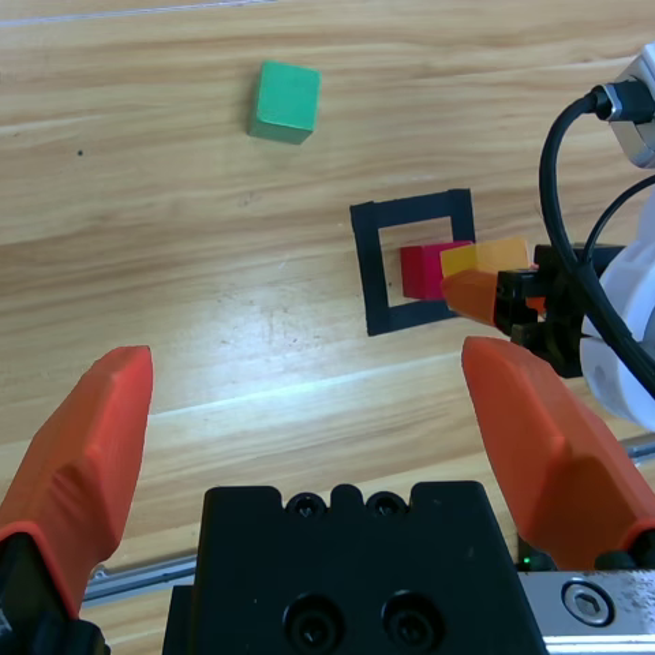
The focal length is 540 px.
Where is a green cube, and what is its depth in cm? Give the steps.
Location: (288, 100)
Opposite edges: (278, 140), (292, 65)
Size in the image = sqrt((292 - 278)^2 + (140 - 65)^2) = 76 px
Real size ≈ 5.0 cm
Depth = focal length * real size / size in the image = 540 * 5.0 / 76 = 35.5 cm
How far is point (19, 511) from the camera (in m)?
0.088
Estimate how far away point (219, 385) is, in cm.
40.9
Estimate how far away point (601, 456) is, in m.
0.093
